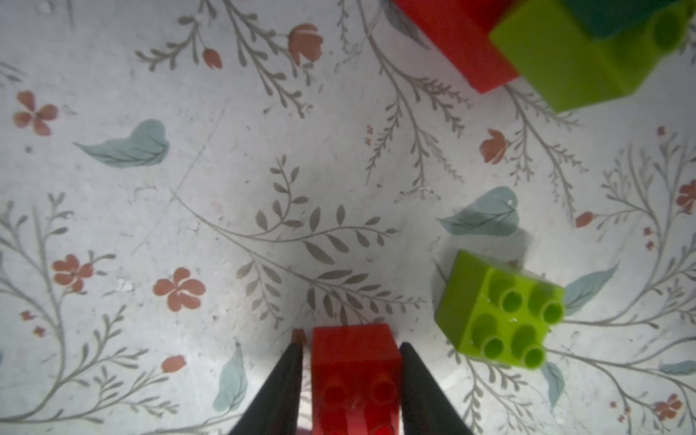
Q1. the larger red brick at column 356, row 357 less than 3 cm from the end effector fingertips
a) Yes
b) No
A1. a

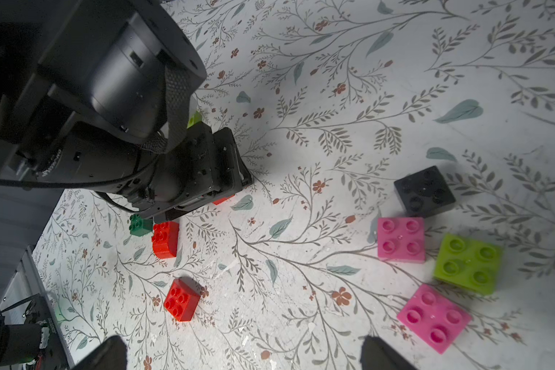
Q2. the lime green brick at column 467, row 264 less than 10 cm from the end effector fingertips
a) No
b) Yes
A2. a

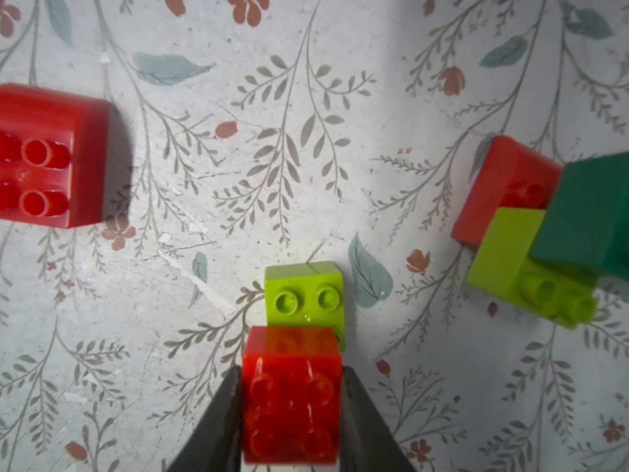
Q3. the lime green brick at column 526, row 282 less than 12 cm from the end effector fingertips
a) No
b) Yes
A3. b

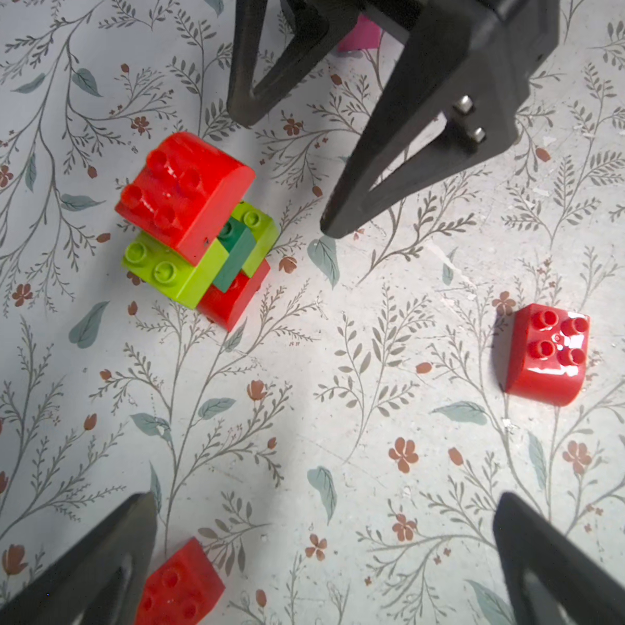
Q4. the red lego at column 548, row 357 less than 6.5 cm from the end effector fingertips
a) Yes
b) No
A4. b

